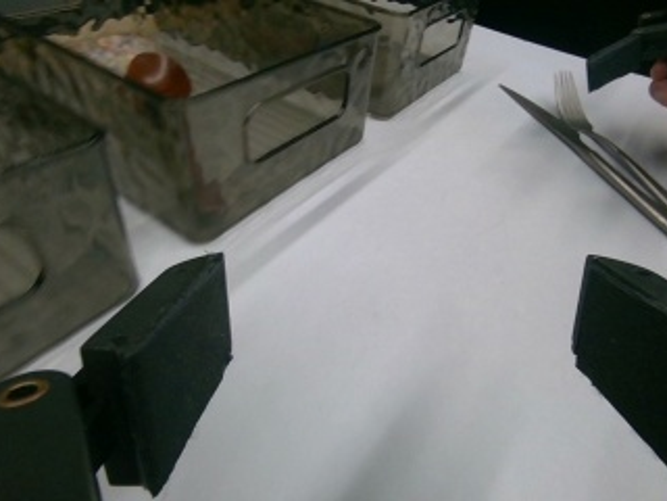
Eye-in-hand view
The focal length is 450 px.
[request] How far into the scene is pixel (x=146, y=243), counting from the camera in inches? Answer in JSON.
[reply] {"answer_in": 9}
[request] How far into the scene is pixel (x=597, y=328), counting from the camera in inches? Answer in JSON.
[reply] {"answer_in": 3}
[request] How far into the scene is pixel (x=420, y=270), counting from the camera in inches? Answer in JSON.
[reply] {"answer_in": 9}
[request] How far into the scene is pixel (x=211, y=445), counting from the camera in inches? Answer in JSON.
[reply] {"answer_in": 6}
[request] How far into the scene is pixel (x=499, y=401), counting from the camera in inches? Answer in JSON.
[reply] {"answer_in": 7}
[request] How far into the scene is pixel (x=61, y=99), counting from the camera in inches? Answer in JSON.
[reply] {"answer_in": 9}
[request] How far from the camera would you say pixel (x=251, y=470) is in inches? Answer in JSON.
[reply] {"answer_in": 6}
